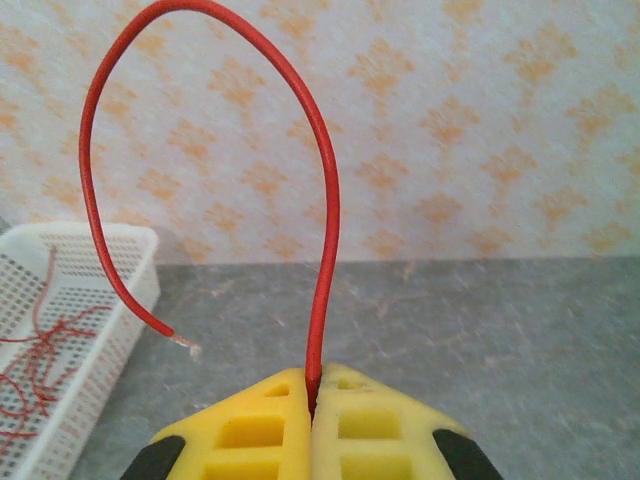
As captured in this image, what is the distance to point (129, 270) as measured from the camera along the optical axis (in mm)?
591

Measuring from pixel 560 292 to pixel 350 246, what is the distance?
0.913 feet

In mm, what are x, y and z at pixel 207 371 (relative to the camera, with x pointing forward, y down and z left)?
(500, 167, 137)

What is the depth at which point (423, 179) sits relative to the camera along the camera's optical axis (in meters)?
0.464

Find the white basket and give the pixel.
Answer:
[130,270]

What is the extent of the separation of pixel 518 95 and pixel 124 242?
0.518 metres

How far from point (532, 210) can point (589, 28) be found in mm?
213

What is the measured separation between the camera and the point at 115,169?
49.4 centimetres

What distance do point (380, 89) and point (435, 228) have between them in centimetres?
21.2

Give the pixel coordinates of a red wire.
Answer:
(330, 220)

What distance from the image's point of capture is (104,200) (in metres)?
0.538

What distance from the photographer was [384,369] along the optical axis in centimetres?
46.9

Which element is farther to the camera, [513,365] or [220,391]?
[220,391]

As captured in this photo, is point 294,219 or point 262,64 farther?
point 294,219

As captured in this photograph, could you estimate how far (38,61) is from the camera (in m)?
0.393

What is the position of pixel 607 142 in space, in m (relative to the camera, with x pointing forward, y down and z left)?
(0.408, -0.103, -0.306)

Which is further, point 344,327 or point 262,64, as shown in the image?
point 344,327

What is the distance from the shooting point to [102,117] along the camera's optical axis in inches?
17.22

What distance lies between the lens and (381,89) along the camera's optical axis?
387mm
